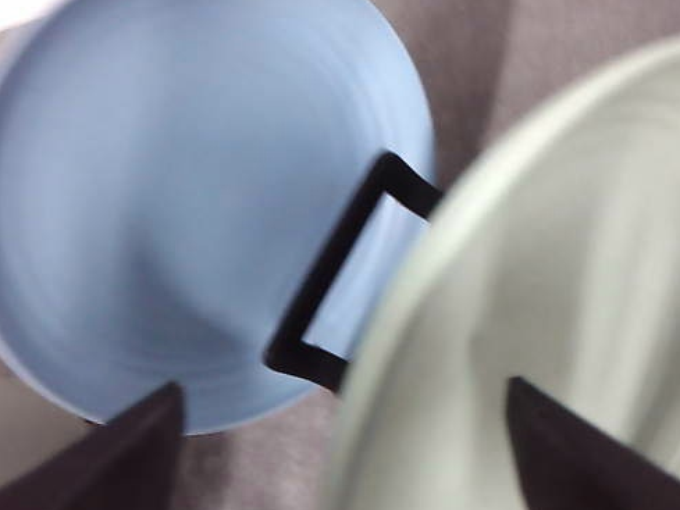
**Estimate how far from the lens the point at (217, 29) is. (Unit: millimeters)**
243 millimeters

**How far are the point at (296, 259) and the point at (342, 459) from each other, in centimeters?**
18.5 centimeters

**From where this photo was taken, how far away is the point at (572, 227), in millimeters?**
153 millimeters

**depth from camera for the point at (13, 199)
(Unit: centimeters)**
22.1 centimeters

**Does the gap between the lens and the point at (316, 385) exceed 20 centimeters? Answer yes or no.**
yes

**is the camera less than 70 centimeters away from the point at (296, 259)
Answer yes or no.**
yes

